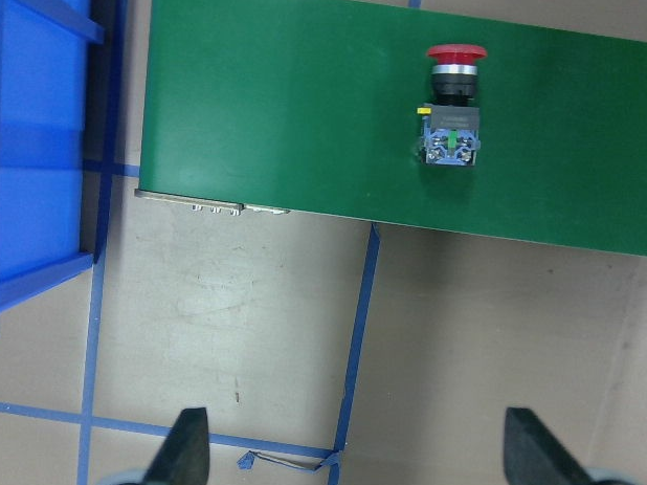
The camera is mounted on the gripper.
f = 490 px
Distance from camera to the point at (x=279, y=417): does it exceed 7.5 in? yes
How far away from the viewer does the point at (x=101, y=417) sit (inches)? 17.9 in
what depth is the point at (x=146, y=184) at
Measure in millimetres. 353 mm
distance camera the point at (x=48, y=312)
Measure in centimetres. 43.9 cm
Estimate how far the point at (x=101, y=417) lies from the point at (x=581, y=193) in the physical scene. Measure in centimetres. 45.6 cm
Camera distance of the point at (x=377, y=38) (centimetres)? 33.9 cm
